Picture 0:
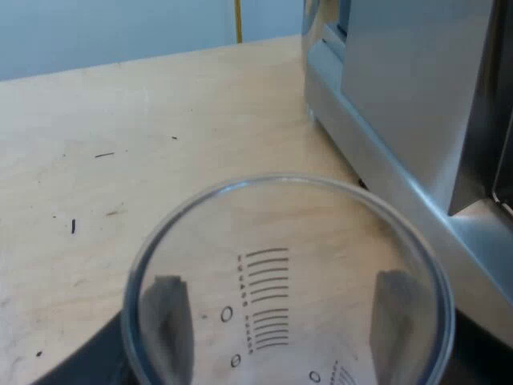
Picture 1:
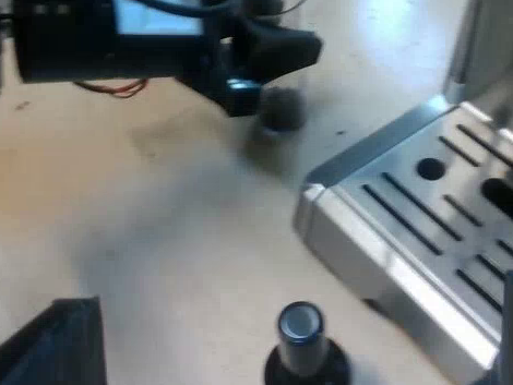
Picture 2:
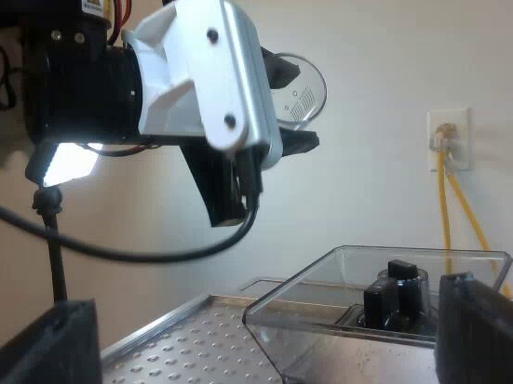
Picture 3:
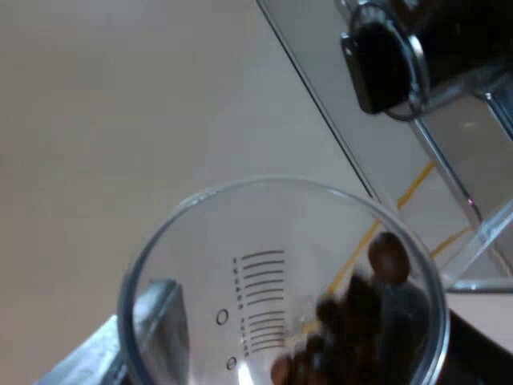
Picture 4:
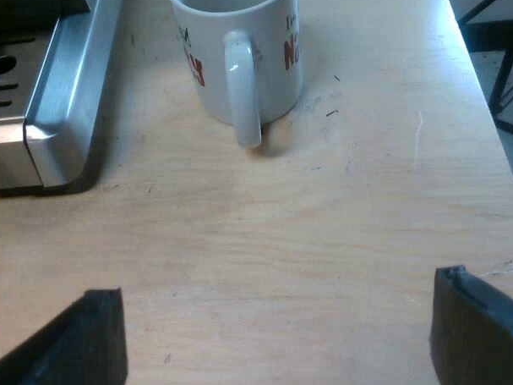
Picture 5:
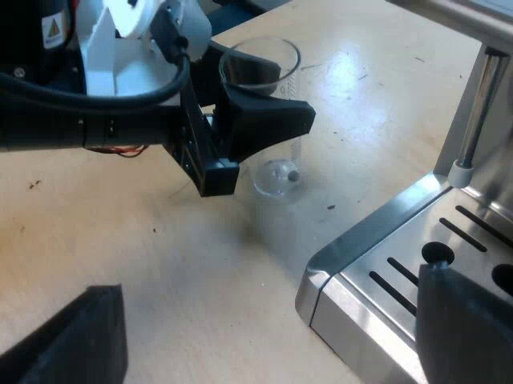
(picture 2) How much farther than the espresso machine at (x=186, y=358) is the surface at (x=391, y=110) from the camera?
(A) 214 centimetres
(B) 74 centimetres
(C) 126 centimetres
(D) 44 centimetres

(B)

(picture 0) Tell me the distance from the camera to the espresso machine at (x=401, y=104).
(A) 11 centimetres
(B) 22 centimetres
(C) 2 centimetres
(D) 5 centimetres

(B)

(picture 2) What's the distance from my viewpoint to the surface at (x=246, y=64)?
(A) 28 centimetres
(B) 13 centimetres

(A)

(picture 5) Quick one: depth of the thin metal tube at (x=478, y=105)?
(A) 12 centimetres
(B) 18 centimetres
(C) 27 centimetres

(C)

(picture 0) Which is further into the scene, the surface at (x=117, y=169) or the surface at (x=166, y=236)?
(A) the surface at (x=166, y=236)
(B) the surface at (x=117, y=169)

(B)

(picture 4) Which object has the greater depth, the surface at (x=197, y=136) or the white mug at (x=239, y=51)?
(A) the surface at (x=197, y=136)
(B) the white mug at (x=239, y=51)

(A)

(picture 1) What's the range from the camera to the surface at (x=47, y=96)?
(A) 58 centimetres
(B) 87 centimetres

(A)

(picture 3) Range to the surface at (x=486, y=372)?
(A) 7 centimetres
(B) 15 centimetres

(A)

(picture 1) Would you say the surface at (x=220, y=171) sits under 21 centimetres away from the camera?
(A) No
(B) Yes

(A)

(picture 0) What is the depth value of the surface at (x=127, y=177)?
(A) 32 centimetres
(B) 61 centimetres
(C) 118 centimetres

(A)

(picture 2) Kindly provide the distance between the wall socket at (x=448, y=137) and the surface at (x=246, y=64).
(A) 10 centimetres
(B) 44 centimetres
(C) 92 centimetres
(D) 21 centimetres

(C)

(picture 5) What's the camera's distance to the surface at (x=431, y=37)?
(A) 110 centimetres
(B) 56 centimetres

(B)

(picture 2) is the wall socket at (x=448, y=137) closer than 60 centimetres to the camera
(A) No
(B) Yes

(A)

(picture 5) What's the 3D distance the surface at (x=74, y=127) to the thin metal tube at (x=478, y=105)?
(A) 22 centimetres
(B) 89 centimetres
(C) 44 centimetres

(A)

